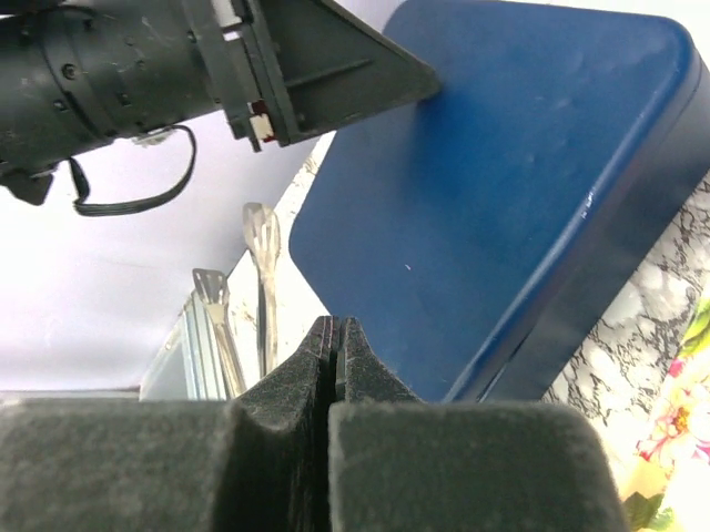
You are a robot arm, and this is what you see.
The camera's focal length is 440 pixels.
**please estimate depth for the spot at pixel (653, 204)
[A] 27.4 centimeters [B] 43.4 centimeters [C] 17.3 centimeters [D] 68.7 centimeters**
C

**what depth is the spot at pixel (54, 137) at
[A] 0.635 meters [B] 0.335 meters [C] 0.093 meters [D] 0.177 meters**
D

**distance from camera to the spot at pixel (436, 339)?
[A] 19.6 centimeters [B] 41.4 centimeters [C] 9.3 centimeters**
A

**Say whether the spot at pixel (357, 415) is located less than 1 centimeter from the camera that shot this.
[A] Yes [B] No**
B

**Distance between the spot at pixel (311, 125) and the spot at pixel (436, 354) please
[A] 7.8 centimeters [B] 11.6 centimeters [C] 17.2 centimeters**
B

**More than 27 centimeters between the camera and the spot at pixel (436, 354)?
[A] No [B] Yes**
A

